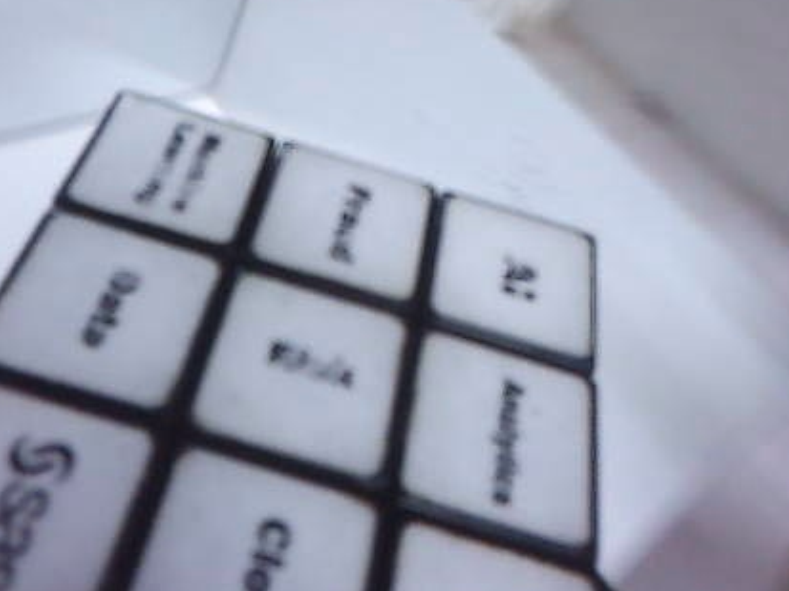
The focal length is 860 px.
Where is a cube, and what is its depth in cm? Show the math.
Pixel: (274, 377)
Endpoints: (214, 348), (392, 401)
Apparent size = sqrt((392 - 214)^2 + (401 - 348)^2) = 186 px
Real size: about 1.7 cm
Depth = focal length * real size / apparent size = 860 * 1.7 / 186 = 7.9 cm
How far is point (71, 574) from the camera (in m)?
0.062
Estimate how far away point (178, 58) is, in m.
0.284
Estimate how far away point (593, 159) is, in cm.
38.9
